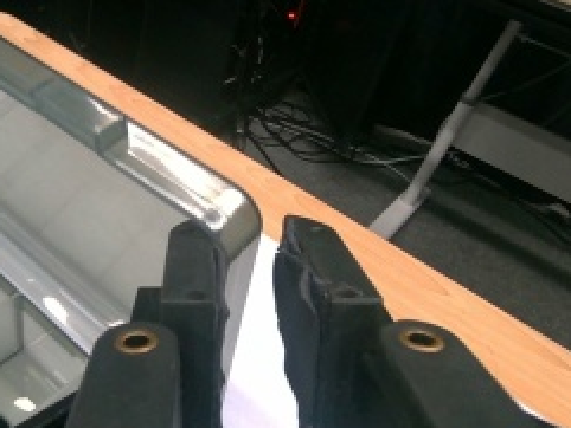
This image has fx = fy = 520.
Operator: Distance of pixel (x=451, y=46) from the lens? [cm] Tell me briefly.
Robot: Along the camera's viewing axis, pixel (x=451, y=46) is 180.1 cm out.
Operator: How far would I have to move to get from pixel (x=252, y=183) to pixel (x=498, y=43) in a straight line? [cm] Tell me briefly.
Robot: The actual distance between pixel (x=252, y=183) and pixel (x=498, y=43) is close to 115.7 cm.
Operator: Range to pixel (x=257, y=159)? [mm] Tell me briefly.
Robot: From where the picture was taken, pixel (x=257, y=159) is about 1684 mm away.
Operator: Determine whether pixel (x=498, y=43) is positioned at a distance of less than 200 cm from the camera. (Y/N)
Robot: Y
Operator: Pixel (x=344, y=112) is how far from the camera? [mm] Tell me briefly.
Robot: Pixel (x=344, y=112) appears at a camera distance of 1698 mm.
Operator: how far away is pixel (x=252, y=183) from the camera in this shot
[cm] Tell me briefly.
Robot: From the lens, pixel (x=252, y=183) is about 43.2 cm away.
